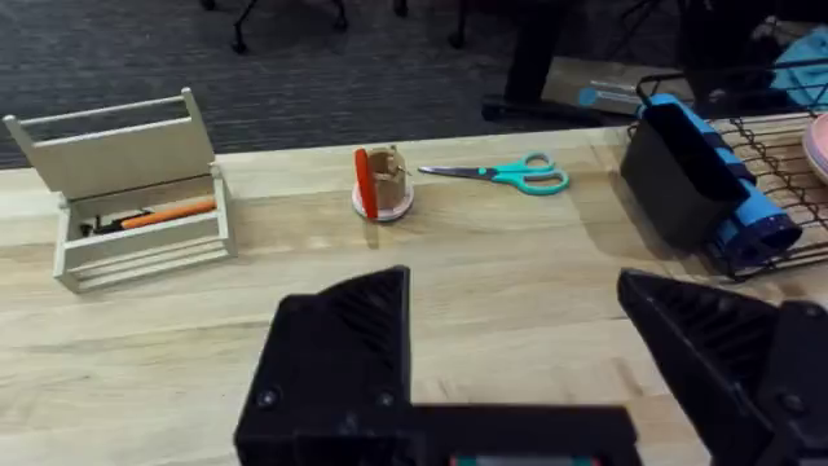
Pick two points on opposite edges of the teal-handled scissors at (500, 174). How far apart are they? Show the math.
Physical span ≈ 18.5 cm
Edge pixels: (434, 174), (566, 174)
Apparent span = 566 - 434 = 132 px
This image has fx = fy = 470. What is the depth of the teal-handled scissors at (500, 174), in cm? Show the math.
Depth = focal length * physical span / apparent span = 470 * 18.5 / 132 = 65.9 cm
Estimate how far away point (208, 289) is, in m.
0.552
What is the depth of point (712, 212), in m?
0.501
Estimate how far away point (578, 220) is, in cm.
62.7
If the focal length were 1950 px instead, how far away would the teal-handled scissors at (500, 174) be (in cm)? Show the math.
Depth = focal length * physical span / apparent span = 1950 * 18.5 / 132 = 273.3 cm
